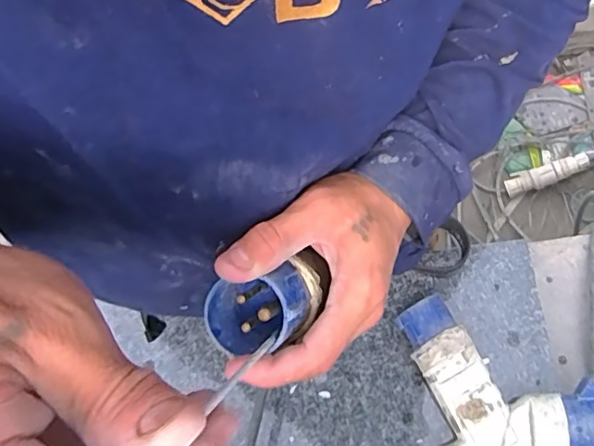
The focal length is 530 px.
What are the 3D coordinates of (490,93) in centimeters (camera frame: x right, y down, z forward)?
(12.4, -8.3, 31.8)

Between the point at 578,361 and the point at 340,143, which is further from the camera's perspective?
the point at 578,361

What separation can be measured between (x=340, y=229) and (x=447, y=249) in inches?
10.11

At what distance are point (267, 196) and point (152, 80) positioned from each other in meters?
0.085

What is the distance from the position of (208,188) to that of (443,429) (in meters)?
0.320

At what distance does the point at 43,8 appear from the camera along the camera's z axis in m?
0.187

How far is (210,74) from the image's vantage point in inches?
8.74

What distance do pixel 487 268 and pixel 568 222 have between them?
843mm

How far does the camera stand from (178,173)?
259mm

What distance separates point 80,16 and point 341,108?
0.109 m

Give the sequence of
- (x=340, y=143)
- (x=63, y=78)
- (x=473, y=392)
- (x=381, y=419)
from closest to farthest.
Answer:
(x=63, y=78) → (x=340, y=143) → (x=473, y=392) → (x=381, y=419)

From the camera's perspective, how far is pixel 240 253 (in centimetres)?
27.2

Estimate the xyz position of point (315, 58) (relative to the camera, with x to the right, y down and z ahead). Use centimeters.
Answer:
(0.8, -6.8, 21.8)

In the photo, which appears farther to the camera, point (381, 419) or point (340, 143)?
point (381, 419)

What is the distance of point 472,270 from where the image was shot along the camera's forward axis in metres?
0.498

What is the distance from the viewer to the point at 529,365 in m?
0.459

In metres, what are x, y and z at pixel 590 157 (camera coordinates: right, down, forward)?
(0.737, -0.159, 1.210)

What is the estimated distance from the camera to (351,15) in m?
0.202

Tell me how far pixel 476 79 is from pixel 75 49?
0.730 feet

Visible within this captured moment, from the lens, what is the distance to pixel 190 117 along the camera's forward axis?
0.780 feet

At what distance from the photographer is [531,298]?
0.476 metres

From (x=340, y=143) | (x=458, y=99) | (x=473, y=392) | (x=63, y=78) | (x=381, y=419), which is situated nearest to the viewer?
(x=63, y=78)
